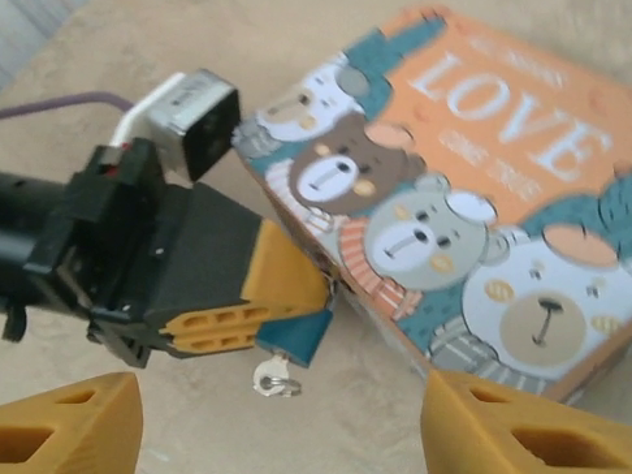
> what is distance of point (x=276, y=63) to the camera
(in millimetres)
Its depth is about 402mm.
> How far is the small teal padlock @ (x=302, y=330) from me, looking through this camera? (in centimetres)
Close to 20.7cm.
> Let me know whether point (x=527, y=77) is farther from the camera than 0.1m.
yes
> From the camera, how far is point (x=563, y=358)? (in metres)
Its depth is about 0.157m.
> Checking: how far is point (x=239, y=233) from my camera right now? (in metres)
It's 0.199m away.
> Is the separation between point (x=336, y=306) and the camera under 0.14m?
no
